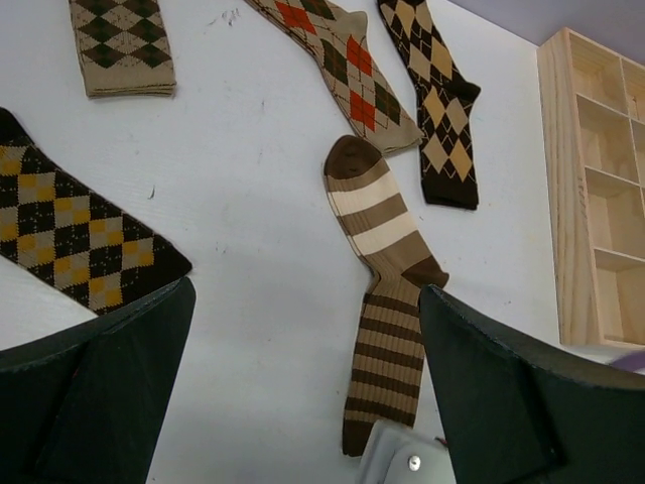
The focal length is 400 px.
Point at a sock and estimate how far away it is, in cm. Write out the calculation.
Pixel: (63, 232)
Endpoints: (28, 270), (93, 191)
Size in pixels = √((93 − 28)² + (270 − 191)²) = 102 px
Actual size ≈ 7.5 cm
Distance from the camera = focal length × actual size ÷ size in pixels = 400 × 7.5 ÷ 102 = 29.4 cm
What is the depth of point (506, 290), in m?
0.461
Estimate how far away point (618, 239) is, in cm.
53.9
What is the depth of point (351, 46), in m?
0.451
